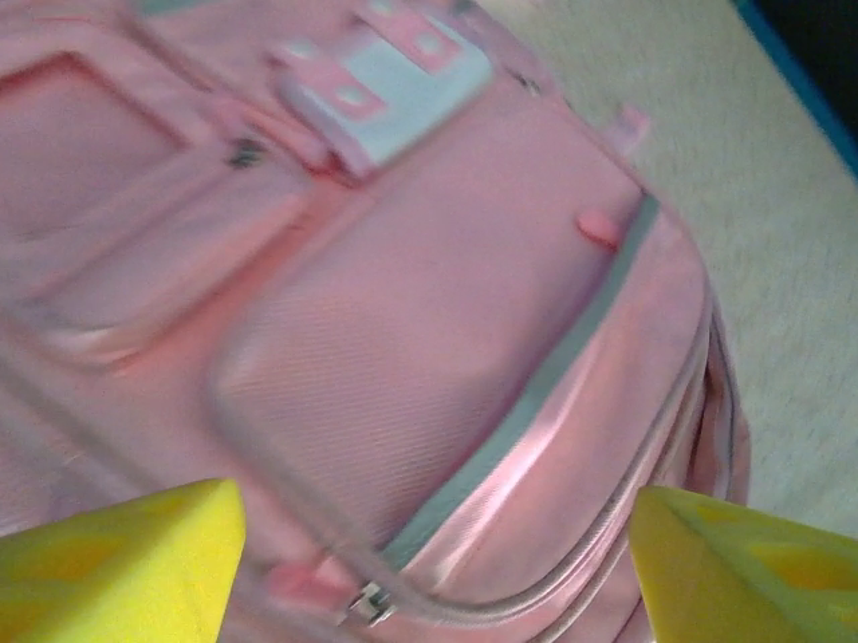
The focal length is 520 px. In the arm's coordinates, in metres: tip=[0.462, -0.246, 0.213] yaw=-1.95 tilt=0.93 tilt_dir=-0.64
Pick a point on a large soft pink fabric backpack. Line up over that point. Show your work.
Large soft pink fabric backpack: at (402, 335)
Going straight down, the gripper lands at: (354, 526)
Error right in the picture ~ 0.014 m
Error up in the picture ~ 0.066 m
Picture right, in the arm's axes = (cos(yaw), sin(yaw)) = (cos(-1.95), sin(-1.95)) = (-0.370, -0.929)
Picture up, in the arm's axes = (-sin(yaw), cos(yaw)) = (0.929, -0.370)
Move = error right * picture right + error up * picture up = 0.014 * (-0.370, -0.929) + 0.066 * (0.929, -0.370) = (0.056, -0.037) m
Goal = tip + move = (0.462, -0.246) + (0.056, -0.037) = (0.518, -0.283) m
Length of the move = sqrt(0.056**2 + (-0.037)**2) = 0.067 m
Lined up before the move (within 0.02 m)? 0.067 >= 0.02, so no
